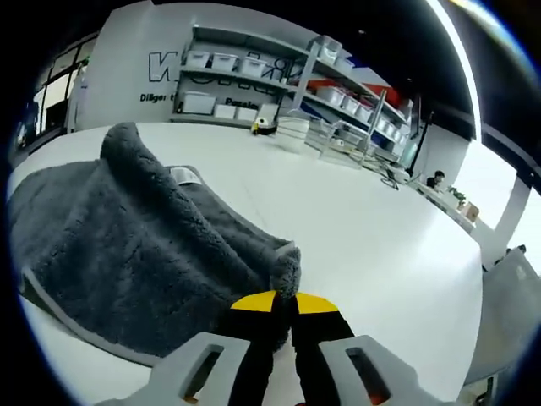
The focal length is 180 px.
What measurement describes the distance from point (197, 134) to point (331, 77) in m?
2.755

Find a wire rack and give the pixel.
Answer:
(325, 135)

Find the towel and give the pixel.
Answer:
(127,245)

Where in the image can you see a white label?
(185, 175)

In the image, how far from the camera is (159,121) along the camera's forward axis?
1.847 meters

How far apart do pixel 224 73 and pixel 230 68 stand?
141 mm

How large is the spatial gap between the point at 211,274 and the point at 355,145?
0.840 m

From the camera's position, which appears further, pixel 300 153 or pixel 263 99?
pixel 263 99

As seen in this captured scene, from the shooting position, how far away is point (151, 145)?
1.228 ft

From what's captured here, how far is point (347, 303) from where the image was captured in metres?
0.145

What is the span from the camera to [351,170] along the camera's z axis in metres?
0.696

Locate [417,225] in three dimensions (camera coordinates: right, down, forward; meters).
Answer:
(0.382, 0.041, 0.389)

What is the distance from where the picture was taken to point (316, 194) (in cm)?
34.8

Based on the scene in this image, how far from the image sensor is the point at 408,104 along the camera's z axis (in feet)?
9.942

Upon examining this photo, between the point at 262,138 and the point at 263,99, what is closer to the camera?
the point at 262,138

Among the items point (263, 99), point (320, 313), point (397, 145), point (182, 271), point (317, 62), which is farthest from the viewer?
point (397, 145)

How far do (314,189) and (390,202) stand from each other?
0.289 metres

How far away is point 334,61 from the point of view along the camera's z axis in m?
1.759

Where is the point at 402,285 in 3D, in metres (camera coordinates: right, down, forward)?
(0.161, 0.098, 0.178)

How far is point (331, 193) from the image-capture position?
38.3cm
